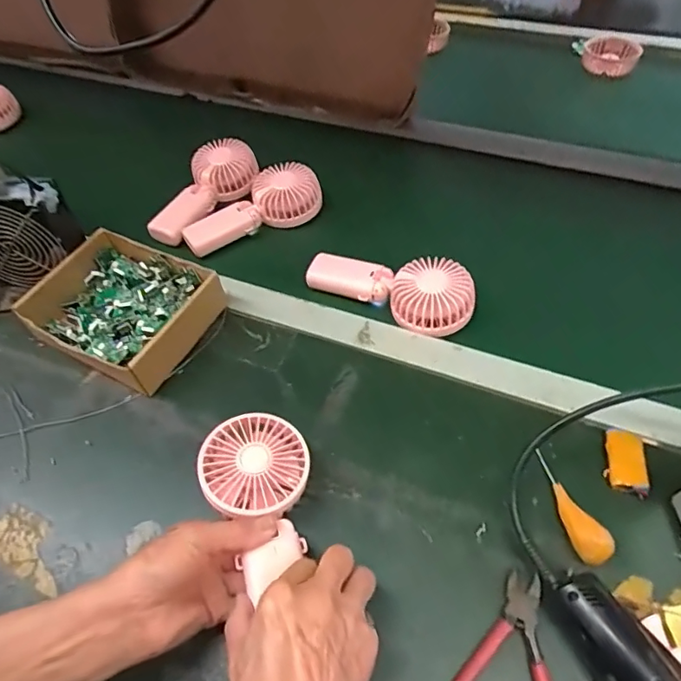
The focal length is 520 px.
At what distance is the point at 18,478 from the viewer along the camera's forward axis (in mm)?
468

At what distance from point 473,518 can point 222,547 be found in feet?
0.668

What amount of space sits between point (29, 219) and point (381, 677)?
519mm

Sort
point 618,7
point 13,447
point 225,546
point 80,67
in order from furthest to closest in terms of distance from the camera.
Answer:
point 618,7, point 80,67, point 13,447, point 225,546

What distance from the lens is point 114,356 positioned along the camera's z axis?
19.44 inches

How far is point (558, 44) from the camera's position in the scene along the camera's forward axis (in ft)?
3.008

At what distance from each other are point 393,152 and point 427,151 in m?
0.050

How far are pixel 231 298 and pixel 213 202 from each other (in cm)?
18.2

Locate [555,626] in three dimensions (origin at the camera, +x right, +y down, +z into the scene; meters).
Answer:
(0.156, 0.207, 0.373)

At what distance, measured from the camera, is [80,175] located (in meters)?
1.170

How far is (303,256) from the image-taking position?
608 mm

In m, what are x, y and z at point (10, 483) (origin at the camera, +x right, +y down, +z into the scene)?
(-0.298, 0.129, 0.466)

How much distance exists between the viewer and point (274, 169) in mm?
660

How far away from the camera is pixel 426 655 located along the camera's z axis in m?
0.367

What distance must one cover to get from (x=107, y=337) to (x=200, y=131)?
0.628 m

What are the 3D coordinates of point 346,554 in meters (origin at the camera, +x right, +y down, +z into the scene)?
(0.004, 0.146, 0.350)

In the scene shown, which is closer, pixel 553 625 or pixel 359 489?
pixel 553 625

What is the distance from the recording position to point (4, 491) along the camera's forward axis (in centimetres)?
46.1

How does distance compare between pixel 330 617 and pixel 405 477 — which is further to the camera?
pixel 405 477

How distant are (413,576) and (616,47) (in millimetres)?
895

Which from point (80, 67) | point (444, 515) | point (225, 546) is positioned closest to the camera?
point (225, 546)

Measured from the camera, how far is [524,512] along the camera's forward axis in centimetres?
43.2

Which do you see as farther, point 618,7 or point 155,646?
point 618,7
